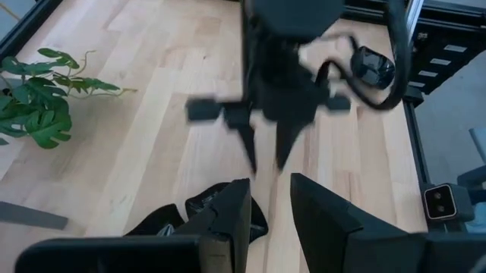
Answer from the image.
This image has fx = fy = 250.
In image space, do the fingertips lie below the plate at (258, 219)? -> no
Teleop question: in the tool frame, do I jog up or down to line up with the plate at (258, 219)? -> down
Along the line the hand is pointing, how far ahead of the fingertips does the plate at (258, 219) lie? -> 17.6 centimeters
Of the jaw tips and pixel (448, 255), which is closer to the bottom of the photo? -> pixel (448, 255)
